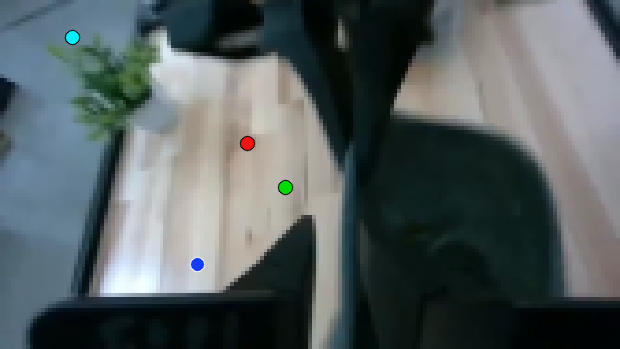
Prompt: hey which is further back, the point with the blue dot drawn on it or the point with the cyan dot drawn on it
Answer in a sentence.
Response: The farther one is the point with the cyan dot drawn on it.

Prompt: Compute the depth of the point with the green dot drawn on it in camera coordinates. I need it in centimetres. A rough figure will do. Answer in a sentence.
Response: I'd say 43 cm.

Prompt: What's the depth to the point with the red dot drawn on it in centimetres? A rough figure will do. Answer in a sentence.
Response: The point with the red dot drawn on it sits about 47 cm away.

